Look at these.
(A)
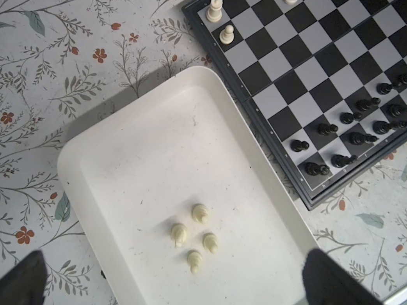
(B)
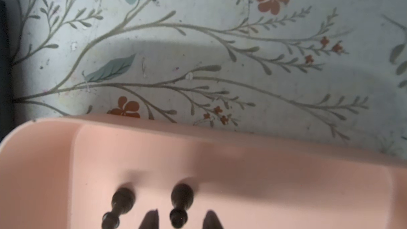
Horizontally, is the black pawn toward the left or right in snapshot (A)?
right
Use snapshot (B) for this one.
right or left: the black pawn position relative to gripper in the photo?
left
